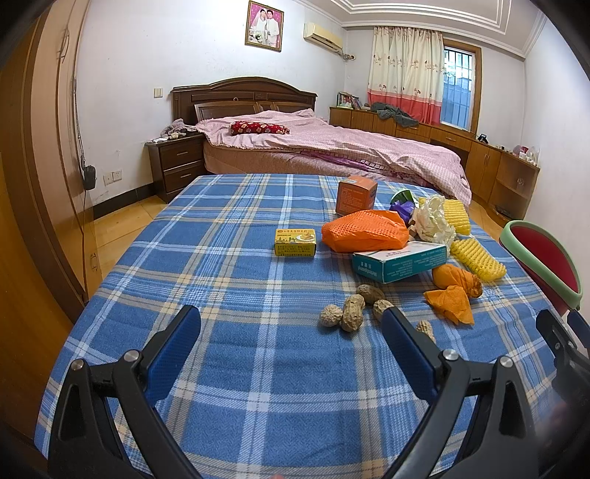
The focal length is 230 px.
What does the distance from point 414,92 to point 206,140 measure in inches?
120.20

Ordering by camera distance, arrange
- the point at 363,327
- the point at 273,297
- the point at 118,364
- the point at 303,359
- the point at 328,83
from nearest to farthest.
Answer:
the point at 118,364, the point at 303,359, the point at 363,327, the point at 273,297, the point at 328,83

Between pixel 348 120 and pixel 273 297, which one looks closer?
pixel 273 297

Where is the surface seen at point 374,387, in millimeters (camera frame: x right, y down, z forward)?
(52, 91, 116)

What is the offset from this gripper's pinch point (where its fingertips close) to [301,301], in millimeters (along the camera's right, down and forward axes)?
(7, 12, 50)

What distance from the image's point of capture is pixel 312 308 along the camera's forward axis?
174mm

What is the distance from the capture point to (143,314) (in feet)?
0.505

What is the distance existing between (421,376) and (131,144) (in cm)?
216.1

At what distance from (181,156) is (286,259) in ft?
5.703

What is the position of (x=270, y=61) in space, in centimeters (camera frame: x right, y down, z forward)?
(-25.6, -218.3, 206.8)

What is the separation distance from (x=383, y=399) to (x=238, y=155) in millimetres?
1547

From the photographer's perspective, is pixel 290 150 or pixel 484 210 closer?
pixel 290 150

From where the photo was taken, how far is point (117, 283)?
0.583ft

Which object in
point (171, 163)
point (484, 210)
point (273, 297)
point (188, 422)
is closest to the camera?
point (188, 422)

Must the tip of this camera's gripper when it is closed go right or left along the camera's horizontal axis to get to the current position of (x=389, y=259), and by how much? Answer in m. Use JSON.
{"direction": "right", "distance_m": 0.078}

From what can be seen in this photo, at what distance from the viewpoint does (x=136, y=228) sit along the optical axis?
4.366ft

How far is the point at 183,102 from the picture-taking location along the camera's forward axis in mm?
1605

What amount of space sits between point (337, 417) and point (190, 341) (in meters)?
0.092

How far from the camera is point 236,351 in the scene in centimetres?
13.9

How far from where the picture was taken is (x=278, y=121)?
202.8 centimetres

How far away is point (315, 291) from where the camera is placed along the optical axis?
190mm

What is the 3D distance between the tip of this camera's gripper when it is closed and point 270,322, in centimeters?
4.2

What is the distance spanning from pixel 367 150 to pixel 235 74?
187.4cm

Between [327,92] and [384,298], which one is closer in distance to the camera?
[384,298]

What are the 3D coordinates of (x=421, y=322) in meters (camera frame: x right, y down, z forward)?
(0.101, 0.061, 0.149)

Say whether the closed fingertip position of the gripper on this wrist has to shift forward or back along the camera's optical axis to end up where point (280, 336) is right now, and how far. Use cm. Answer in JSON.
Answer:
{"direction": "forward", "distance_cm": 2.0}

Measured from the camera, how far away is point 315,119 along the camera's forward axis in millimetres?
2471
